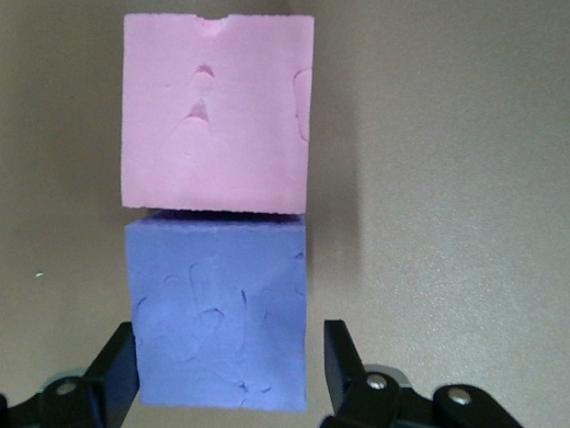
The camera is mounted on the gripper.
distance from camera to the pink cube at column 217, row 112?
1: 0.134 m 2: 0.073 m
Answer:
1
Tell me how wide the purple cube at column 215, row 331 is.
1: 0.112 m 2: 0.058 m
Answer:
2
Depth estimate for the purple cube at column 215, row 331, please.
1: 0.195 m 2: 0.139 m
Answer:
2
